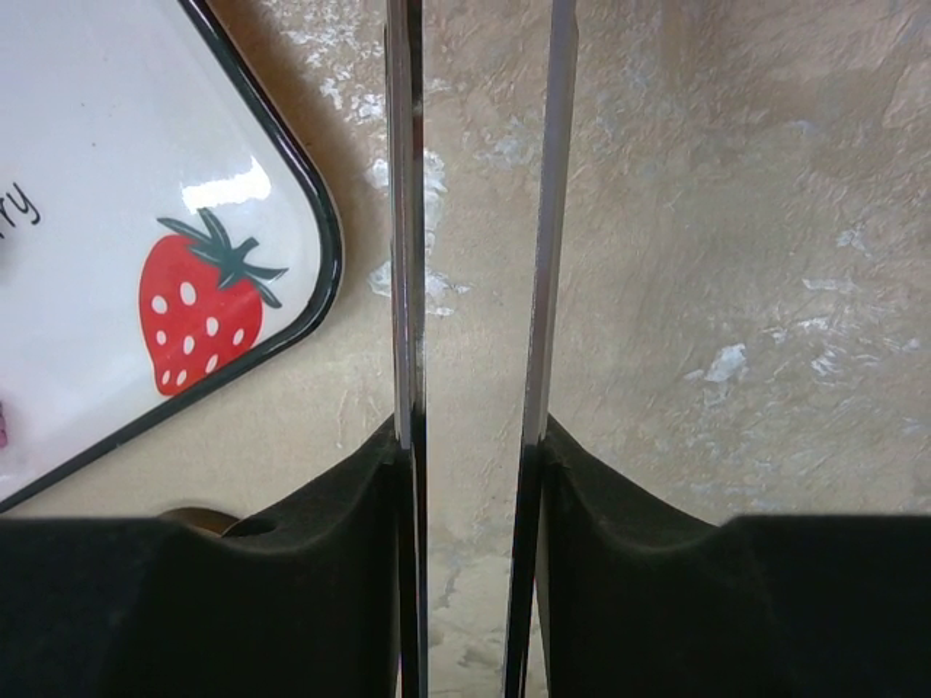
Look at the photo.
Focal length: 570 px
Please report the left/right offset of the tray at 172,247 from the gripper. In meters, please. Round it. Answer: 0.12 m to the left or so.
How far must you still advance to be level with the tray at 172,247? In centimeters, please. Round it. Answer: Still 9 cm.
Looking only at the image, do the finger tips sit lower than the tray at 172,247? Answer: Yes.
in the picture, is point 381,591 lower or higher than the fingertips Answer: In the picture, point 381,591 appears lower than the fingertips.
